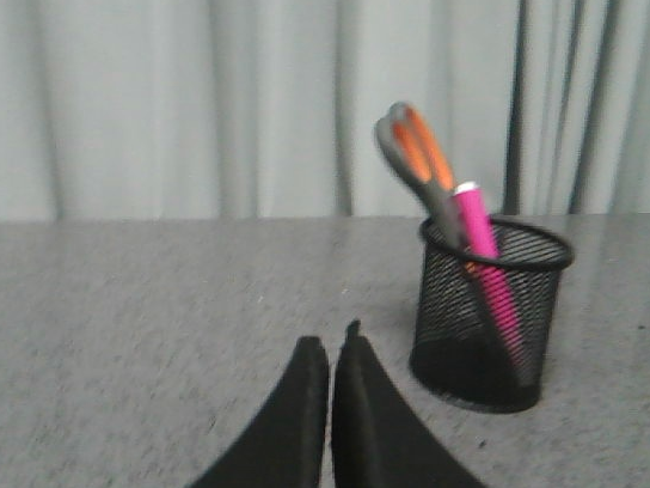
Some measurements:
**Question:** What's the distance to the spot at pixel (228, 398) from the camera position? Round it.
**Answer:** Its depth is about 34 cm.

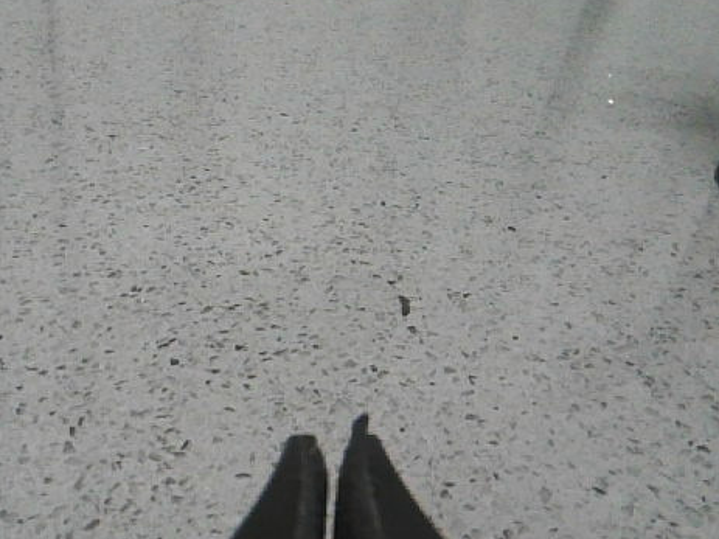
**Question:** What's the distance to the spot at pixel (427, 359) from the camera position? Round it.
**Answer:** Its depth is about 20 cm.

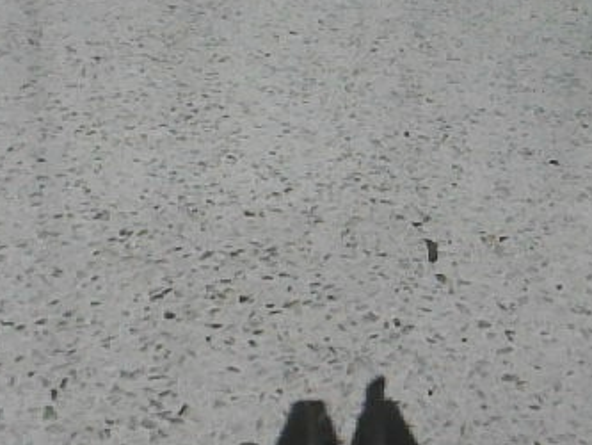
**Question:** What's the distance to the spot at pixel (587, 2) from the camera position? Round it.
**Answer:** Its depth is about 38 cm.

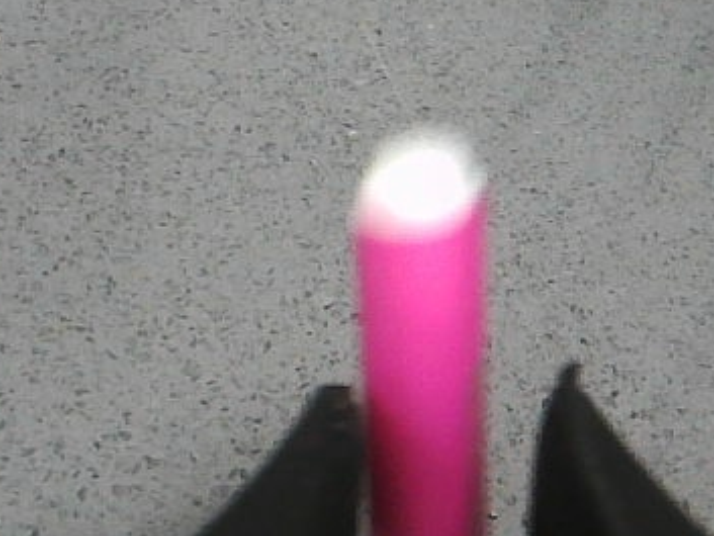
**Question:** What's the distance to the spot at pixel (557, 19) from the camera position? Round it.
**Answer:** Its depth is about 41 cm.

